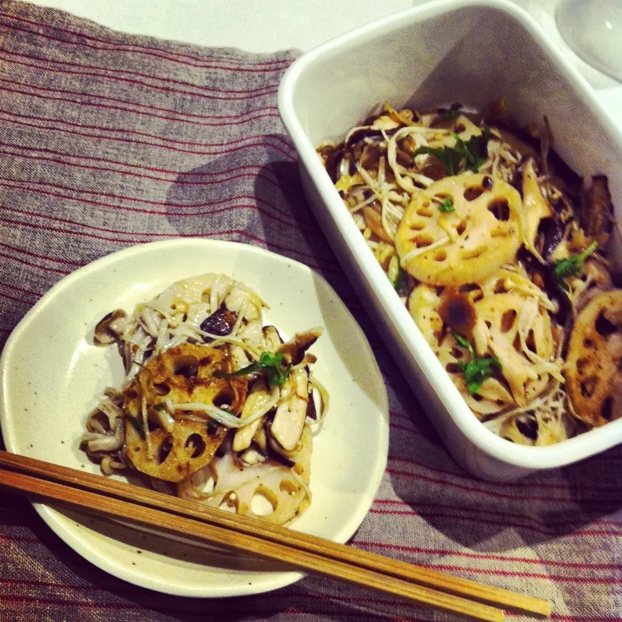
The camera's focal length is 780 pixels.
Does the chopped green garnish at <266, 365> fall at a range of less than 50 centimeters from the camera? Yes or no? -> yes
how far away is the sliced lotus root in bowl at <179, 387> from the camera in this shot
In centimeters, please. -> 31.3 centimeters, roughly.
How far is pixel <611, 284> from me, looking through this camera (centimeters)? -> Approximately 33.4 centimeters.
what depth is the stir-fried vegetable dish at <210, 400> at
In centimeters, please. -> The stir-fried vegetable dish at <210, 400> sits about 31.5 centimeters away.
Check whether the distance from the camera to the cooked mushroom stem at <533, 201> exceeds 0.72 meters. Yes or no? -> no
